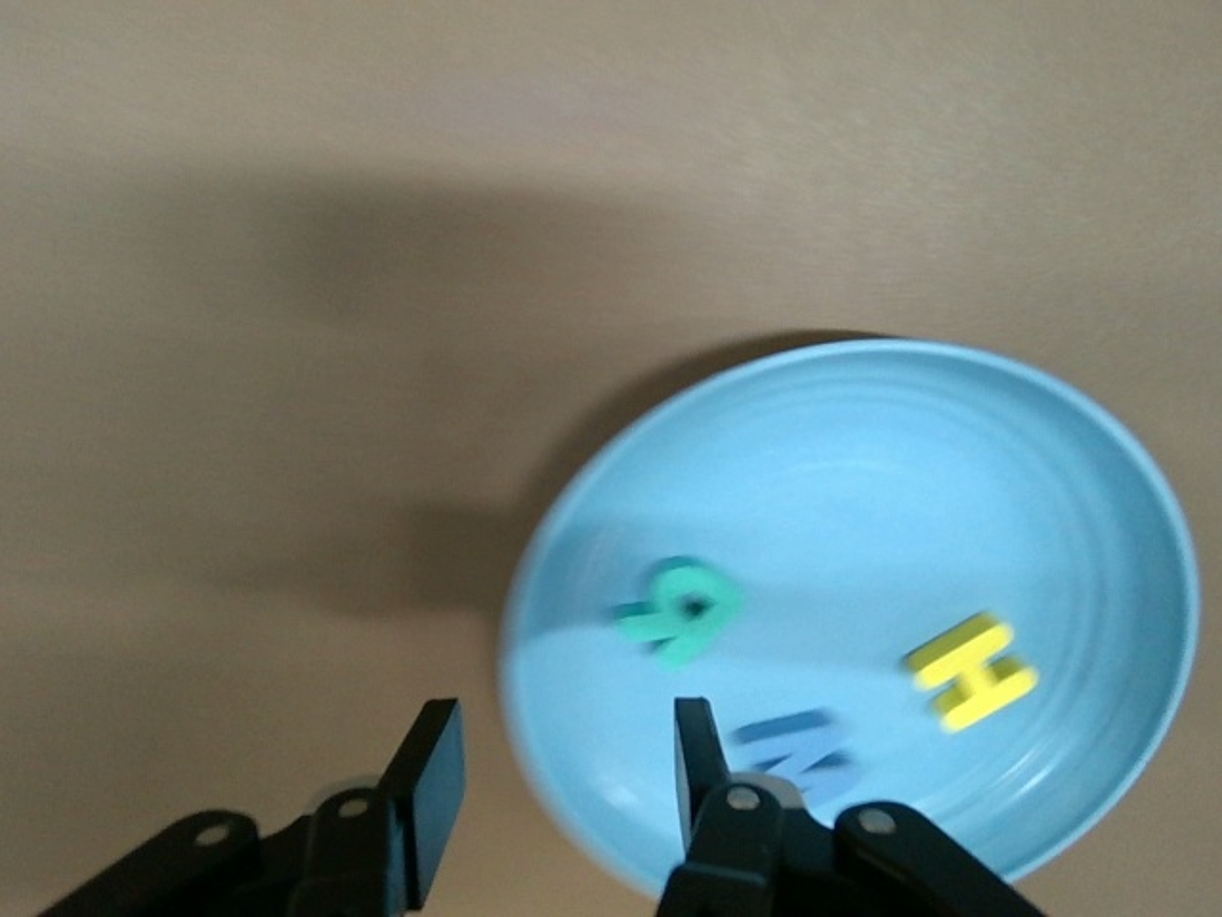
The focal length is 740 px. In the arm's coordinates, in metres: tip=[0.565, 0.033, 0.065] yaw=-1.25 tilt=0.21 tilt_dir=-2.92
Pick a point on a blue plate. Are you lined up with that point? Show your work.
Blue plate: at (863, 495)
Going straight down, the gripper lands at: (580, 598)
Offset right in the picture ≈ 0.084 m
Offset up in the picture ≈ 0.029 m
Picture right, in the arm's axes = (cos(yaw), sin(yaw)) = (cos(-1.25), sin(-1.25)) = (0.315, -0.949)
Picture up, in the arm's axes = (-sin(yaw), cos(yaw)) = (0.949, 0.315)
Move = offset right × picture right + offset up × picture up = 0.084 × (0.315, -0.949) + 0.029 × (0.949, 0.315) = (0.054, -0.071) m
New position = tip + move = (0.565, 0.033) + (0.054, -0.071) = (0.619, -0.038) m
Distance to move = √(0.054² + (-0.071)²) = 0.089 m
Lined up (within 0.02 m)? 0.089 ≥ 0.02, so no
